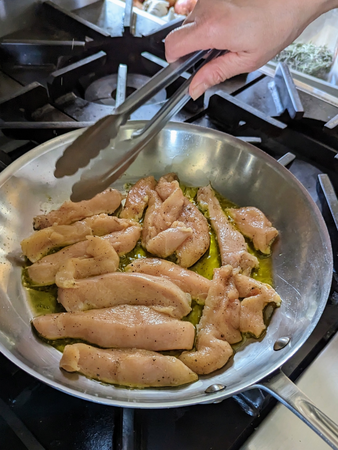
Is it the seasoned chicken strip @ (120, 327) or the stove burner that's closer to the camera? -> The seasoned chicken strip, I think.
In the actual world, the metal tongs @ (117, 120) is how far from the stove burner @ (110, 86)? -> Best guess: 20.2 centimeters.
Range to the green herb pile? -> 78.7 centimeters from the camera.
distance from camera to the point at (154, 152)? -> I'd estimate 53.5 centimeters.
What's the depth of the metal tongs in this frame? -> About 43.5 centimeters from the camera.
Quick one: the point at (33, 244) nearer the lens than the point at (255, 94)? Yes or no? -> Yes.
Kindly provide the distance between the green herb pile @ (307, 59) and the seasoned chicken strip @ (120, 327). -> I get 57.8 centimeters.
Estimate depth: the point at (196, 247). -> Somewhere near 47.9 centimeters.
